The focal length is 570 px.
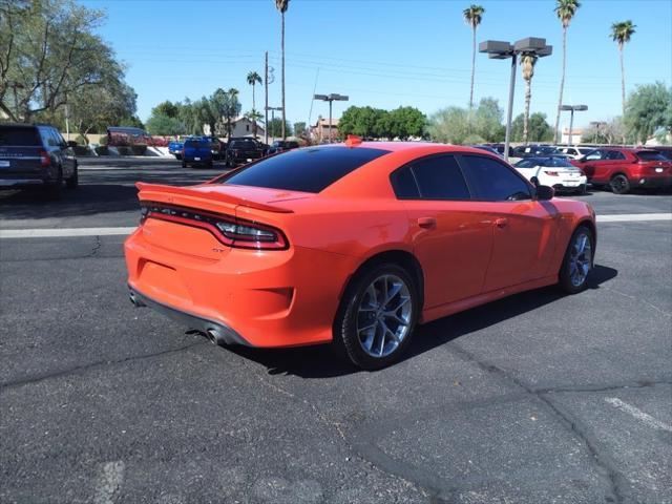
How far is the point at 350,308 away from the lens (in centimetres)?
368

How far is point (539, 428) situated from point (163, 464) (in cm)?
203

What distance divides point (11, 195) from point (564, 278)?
44.1ft

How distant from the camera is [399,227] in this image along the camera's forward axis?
3.89 metres

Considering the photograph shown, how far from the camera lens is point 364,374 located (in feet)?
12.7

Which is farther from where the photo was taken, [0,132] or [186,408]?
[0,132]

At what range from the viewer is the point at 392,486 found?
264cm

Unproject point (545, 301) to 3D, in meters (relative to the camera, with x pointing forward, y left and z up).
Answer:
(5.80, -2.13, -0.51)

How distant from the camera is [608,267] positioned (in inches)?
301

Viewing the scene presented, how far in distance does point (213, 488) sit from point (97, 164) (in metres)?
32.6

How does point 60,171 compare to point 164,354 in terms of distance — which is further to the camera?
point 60,171

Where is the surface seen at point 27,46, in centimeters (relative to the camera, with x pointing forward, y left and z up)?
(2941, 1591, 1060)

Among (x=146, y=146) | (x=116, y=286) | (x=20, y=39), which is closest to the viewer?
(x=116, y=286)

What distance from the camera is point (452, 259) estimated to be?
4320mm

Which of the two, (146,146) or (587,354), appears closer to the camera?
(587,354)

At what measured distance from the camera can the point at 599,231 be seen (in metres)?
10.8

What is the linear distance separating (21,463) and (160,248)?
157cm

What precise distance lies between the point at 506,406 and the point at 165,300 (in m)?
2.25

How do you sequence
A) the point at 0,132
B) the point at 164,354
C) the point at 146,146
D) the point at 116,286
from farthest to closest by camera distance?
the point at 146,146 → the point at 0,132 → the point at 116,286 → the point at 164,354

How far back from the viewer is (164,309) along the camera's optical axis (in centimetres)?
371

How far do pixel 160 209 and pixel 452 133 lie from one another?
73671 mm

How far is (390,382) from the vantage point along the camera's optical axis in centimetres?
376

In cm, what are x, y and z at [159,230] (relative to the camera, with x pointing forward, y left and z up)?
(392, 122, 15)
